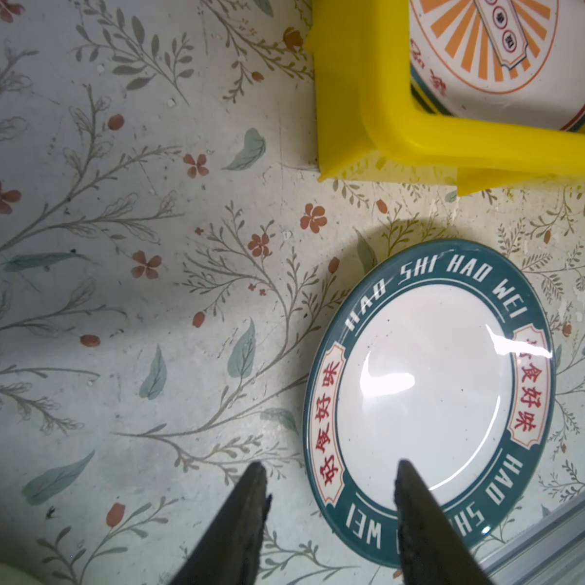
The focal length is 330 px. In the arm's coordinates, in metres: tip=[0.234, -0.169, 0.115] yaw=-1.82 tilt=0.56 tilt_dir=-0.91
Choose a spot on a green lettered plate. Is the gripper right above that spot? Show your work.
Green lettered plate: at (426, 385)
Where the gripper would land: (259, 381)
Offset right in the picture: about 0.110 m
Offset up in the picture: about -0.012 m
Picture right, in the arm's axes = (cos(yaw), sin(yaw)) = (cos(-1.82), sin(-1.82)) = (-0.247, -0.969)
Picture up, in the arm's axes = (-sin(yaw), cos(yaw)) = (0.969, -0.247)
Move = offset right * picture right + offset up * picture up = 0.110 * (-0.247, -0.969) + (-0.012) * (0.969, -0.247) = (-0.039, -0.104) m
New position = tip + move = (0.234, -0.169) + (-0.039, -0.104) = (0.195, -0.273) m
Distance to move = sqrt((-0.039)^2 + (-0.104)^2) = 0.111 m
Lined up (within 0.02 m)? 0.111 >= 0.02, so no
